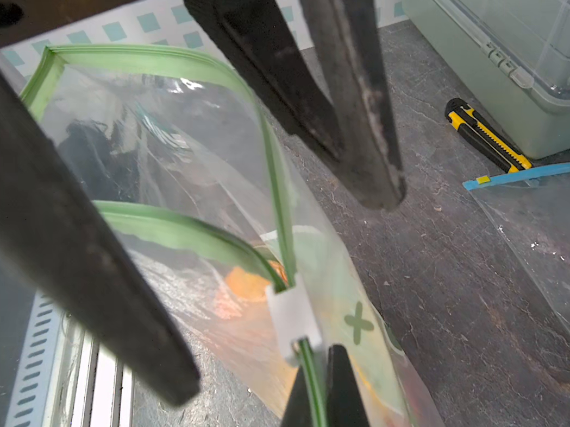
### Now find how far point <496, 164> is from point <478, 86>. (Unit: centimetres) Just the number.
11.6

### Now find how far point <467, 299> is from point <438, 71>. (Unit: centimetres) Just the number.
36.1

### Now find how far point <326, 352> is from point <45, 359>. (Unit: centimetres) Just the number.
45.6

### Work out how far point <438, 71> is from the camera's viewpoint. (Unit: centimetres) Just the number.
56.4

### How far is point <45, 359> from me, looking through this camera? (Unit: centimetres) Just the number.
44.7

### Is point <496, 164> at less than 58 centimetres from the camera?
yes

